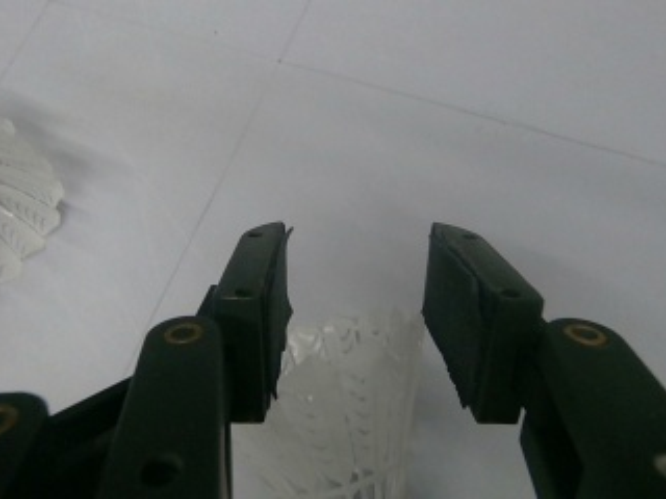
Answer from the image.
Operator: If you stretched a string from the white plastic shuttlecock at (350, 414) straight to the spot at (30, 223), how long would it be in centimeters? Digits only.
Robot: 14.3
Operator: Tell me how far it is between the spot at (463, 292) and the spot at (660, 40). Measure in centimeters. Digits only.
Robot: 15.2
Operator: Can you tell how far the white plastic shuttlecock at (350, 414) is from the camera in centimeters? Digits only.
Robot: 13.0
